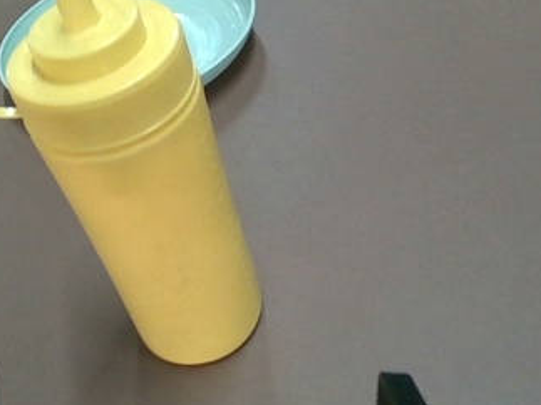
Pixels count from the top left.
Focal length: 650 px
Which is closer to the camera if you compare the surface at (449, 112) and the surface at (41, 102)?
surface at (41, 102)

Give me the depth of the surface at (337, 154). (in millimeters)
390

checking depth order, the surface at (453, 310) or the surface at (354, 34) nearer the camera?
surface at (453, 310)

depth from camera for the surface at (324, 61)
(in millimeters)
452

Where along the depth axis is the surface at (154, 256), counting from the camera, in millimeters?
246

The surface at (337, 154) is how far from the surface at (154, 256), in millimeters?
173

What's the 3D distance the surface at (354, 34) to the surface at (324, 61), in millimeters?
37

